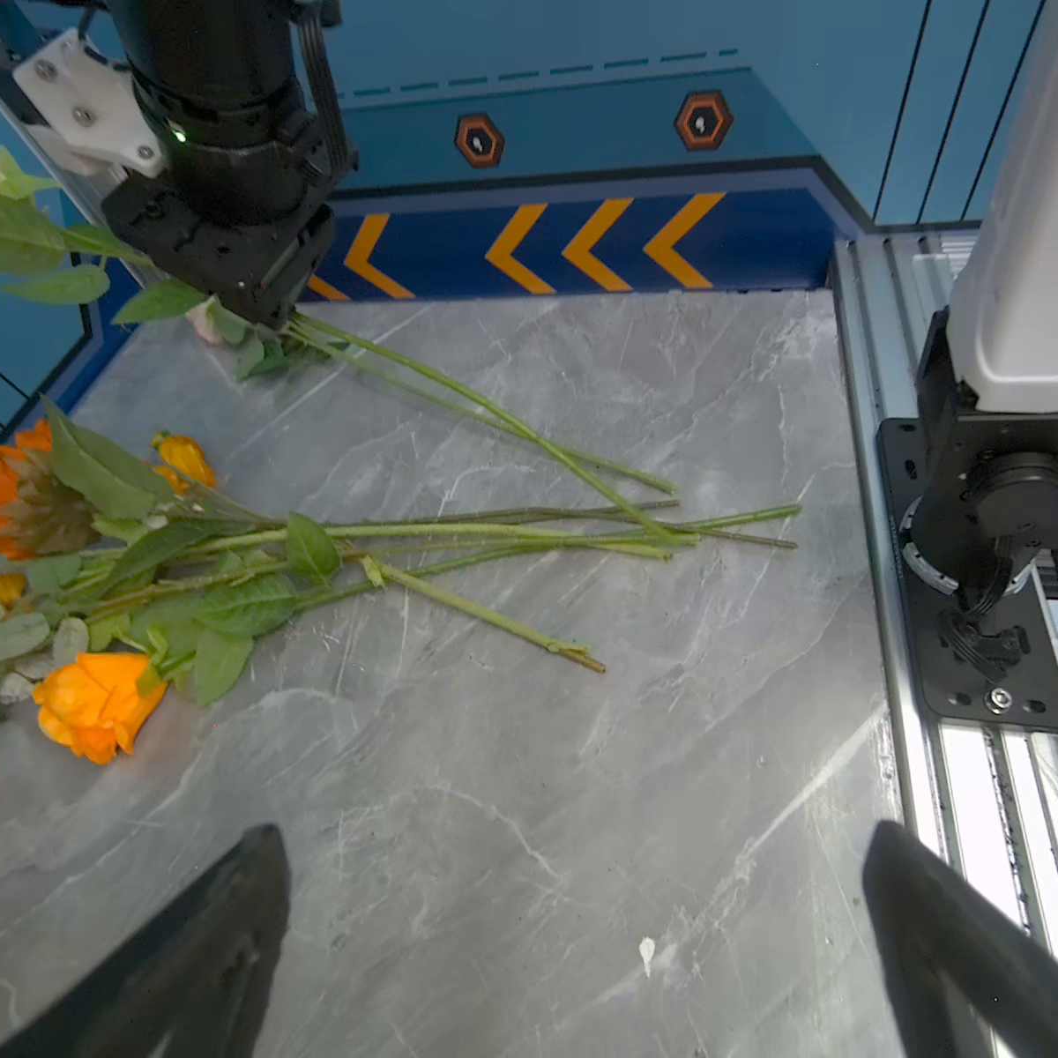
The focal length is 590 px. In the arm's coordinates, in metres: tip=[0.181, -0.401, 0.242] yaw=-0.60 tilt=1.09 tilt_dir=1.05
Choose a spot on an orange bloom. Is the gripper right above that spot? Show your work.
Orange bloom: at (91, 699)
Where the gripper would land: (642, 935)
Offset right in the picture ≈ -0.317 m
Offset up in the picture ≈ 0.113 m
Picture right, in the arm's axes = (cos(yaw), sin(yaw)) = (cos(-0.60), sin(-0.60)) = (0.825, -0.565)
Picture up, in the arm's axes = (-sin(yaw), cos(yaw)) = (0.565, 0.825)
Move = offset right * picture right + offset up * picture up = -0.317 * (0.825, -0.565) + 0.113 * (0.565, 0.825) = (-0.198, 0.272) m
Goal = tip + move = (0.181, -0.401) + (-0.198, 0.272) = (-0.017, -0.129) m
Distance to move = sqrt((-0.198)^2 + 0.272^2) = 0.336 m
Lined up (within 0.02 m)? 0.336 >= 0.02, so no
